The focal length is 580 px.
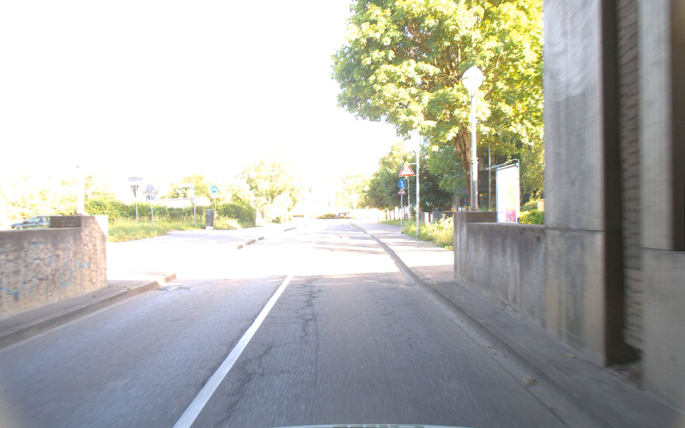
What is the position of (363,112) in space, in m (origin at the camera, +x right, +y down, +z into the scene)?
(0.57, -3.51, 21.57)

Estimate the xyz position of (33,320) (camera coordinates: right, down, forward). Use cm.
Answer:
(-454, 152, 830)

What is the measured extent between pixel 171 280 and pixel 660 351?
12.0 m

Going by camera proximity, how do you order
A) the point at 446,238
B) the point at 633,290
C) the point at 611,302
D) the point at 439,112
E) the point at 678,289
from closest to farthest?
the point at 678,289
the point at 633,290
the point at 611,302
the point at 439,112
the point at 446,238

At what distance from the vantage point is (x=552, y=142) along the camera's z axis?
6609 mm

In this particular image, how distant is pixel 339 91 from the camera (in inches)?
836

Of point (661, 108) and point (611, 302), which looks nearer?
point (661, 108)

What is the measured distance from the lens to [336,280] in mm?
13454

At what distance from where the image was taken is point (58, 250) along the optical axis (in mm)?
9712

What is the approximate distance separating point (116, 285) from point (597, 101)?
34.6ft

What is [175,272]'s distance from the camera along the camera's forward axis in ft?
49.9

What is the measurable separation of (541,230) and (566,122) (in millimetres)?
1385

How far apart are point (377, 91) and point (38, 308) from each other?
14.0 meters

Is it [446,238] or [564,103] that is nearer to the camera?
[564,103]

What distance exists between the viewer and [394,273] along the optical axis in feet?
49.8

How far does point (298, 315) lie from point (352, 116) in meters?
13.8

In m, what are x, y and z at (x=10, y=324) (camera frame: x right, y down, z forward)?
(-4.71, 1.52, 8.02)

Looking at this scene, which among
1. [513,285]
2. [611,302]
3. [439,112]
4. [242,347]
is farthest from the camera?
[439,112]

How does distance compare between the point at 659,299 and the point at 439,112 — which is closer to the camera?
the point at 659,299

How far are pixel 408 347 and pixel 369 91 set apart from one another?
582 inches

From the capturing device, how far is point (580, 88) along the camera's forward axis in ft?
19.2

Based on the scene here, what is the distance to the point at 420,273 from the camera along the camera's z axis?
1413cm

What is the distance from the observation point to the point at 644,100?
15.1 feet
